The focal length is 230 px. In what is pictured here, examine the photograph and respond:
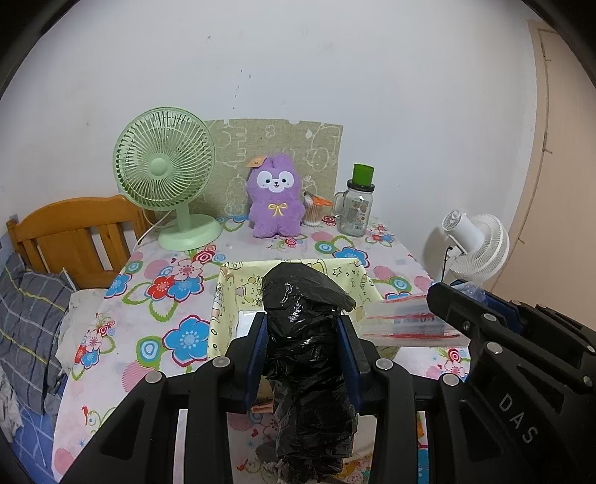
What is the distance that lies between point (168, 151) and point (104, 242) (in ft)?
1.68

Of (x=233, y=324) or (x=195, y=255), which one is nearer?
(x=233, y=324)

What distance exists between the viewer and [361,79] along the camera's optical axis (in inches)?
18.79

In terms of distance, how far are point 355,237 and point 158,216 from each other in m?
0.58

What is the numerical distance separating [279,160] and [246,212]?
0.614 ft

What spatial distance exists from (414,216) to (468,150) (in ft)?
1.22

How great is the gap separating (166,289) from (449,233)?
83.0 cm

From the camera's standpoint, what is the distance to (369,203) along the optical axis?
0.55 meters

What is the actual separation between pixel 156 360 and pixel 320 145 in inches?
24.59

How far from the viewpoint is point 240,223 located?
61.3 cm

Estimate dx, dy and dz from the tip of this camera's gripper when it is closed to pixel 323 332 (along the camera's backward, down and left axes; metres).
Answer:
(0.025, 0.000, -0.011)

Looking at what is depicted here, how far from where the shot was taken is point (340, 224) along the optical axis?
1.962ft

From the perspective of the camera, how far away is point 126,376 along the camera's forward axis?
0.720 feet

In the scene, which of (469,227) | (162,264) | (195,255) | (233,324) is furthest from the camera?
(469,227)

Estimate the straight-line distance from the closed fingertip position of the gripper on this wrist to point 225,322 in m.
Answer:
0.15

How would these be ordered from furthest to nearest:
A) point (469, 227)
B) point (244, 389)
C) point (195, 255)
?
point (469, 227) → point (195, 255) → point (244, 389)

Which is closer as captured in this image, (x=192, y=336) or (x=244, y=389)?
(x=244, y=389)

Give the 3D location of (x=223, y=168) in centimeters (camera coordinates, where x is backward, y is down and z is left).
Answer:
(-57.2, -25.3, 21.3)

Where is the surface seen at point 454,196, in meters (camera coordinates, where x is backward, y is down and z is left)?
(-0.739, -0.257, -0.615)

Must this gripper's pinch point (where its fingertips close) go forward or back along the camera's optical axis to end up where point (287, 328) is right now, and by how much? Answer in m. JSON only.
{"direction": "back", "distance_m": 0.028}

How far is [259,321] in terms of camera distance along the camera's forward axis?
0.344 feet

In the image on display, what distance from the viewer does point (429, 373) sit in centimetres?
26.8

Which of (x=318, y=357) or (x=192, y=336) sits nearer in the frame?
(x=318, y=357)

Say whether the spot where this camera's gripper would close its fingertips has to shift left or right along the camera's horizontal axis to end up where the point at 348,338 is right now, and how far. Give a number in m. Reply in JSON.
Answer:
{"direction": "right", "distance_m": 0.022}

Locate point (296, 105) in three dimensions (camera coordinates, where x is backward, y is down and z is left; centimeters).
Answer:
(-50.8, -41.0, 1.1)

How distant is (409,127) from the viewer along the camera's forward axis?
0.57m

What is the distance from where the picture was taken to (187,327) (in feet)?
1.03
